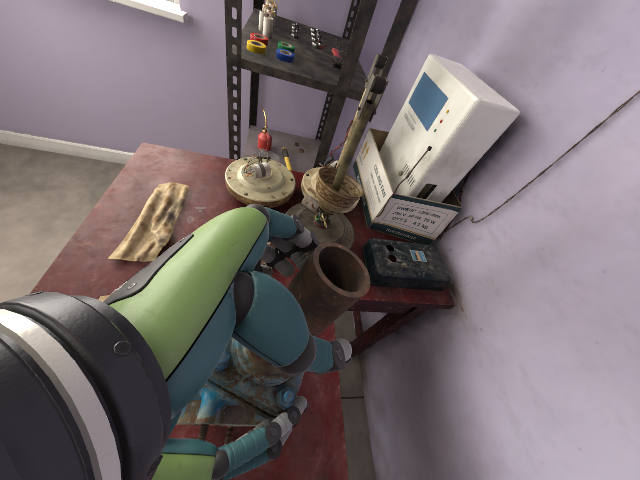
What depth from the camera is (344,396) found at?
1.164 m

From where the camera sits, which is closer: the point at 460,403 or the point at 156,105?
the point at 460,403

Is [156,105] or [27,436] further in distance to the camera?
[156,105]

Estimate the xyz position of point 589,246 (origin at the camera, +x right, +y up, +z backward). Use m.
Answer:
(0.497, -0.012, -0.440)

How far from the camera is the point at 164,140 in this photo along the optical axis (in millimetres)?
1583

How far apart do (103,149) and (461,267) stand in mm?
2184

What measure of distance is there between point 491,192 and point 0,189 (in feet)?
7.790

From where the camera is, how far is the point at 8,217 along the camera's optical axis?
126.2 centimetres

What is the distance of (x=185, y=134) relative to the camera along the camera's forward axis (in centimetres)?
155.9

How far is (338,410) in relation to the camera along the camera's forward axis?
47.0 cm

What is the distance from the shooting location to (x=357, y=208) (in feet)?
2.837

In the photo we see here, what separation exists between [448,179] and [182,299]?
763 mm

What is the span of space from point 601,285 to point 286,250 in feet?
1.866

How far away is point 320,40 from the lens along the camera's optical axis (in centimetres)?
98.1

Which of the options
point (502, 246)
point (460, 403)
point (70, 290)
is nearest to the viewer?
point (70, 290)

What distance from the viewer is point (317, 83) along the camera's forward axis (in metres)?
0.738

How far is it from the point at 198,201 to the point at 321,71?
581 mm

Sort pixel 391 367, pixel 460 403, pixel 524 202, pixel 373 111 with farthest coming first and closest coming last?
pixel 391 367, pixel 460 403, pixel 524 202, pixel 373 111

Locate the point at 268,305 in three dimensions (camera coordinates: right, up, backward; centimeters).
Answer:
(-2.1, -2.6, -9.6)

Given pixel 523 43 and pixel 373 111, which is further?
pixel 523 43

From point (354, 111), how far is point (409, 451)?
1.690 meters

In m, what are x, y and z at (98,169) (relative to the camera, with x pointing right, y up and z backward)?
(-1.488, 0.474, -1.601)

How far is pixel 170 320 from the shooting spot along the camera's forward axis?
0.068 meters
